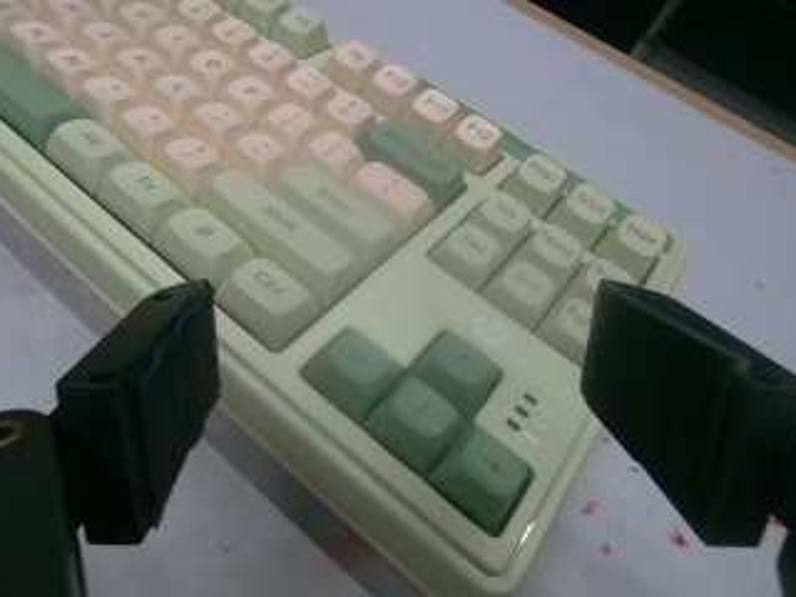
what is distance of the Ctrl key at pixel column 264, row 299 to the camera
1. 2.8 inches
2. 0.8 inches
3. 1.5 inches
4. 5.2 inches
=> 4. 5.2 inches
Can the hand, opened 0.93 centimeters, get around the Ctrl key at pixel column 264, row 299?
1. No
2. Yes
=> 1. No
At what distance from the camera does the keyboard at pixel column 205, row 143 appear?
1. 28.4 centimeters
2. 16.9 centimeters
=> 2. 16.9 centimeters
